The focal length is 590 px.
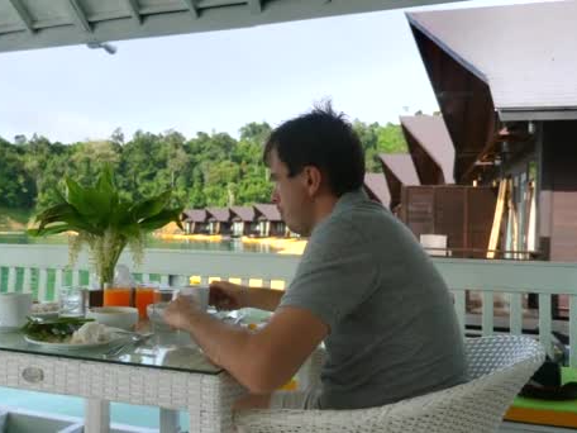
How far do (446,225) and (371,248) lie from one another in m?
8.58

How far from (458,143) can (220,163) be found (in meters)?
4.12

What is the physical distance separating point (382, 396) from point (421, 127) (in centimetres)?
1288

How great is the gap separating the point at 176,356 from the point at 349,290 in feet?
1.46

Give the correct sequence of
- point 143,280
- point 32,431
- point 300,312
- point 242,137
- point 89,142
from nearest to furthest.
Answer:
1. point 300,312
2. point 32,431
3. point 143,280
4. point 89,142
5. point 242,137

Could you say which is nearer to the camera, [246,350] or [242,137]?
[246,350]

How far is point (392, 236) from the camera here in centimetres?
120

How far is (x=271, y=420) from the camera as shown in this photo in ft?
3.86

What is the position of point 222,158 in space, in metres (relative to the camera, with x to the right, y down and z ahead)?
(-1.23, -1.06, 10.87)

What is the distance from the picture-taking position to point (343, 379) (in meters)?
1.26

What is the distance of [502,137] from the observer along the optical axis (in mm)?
7703

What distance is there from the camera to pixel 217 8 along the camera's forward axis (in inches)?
129

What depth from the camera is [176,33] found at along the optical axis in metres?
3.39

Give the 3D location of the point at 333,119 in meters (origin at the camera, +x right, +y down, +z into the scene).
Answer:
(0.10, -0.22, 1.33)

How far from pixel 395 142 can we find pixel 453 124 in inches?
328

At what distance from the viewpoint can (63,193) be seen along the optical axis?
176cm

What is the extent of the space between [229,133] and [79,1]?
988cm

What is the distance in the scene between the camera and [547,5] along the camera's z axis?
7.44 m

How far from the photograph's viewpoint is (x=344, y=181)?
131 centimetres

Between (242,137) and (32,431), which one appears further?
(242,137)

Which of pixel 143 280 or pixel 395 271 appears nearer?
pixel 395 271

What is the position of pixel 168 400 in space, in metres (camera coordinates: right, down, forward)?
(-0.25, 0.39, 1.23)

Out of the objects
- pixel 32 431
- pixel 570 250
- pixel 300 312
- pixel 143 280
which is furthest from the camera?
pixel 570 250
